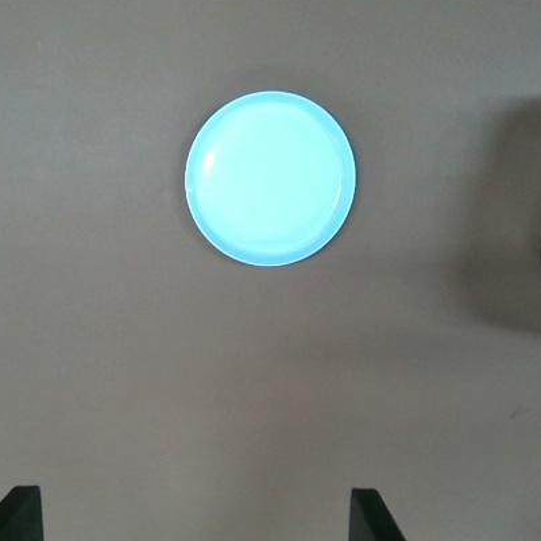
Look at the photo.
How wide must the gripper open to fit around the blue plate? Reply in plain English. Answer: Close to 186 millimetres.
